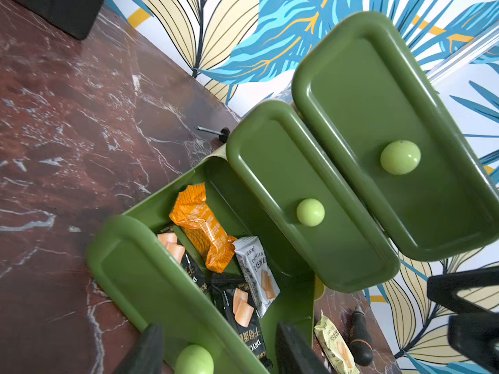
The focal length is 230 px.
which way from the gripper is the small pale-green round plastic knob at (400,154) in the image, left or right? -> right
When the pale green packet at (336,349) is moved to the black packet at (225,282), does it go right or left in the photo? -> left
the move from the black packet at (225,282) to the orange cookie packet at (193,216) in camera left/right, up/down, forward/back? -> left 3.1 cm, then up 6.0 cm, then forward 0.6 cm
Seen from the camera, does the small pale-green round plastic knob appear closer or farther than the pale green packet at (336,349)? -> closer
